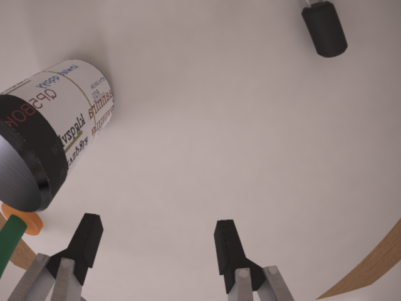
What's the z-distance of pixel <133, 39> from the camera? The camera is 14.6cm from pixel <133, 39>.
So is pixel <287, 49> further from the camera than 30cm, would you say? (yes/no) no
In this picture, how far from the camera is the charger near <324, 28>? Approximately 11.6cm.
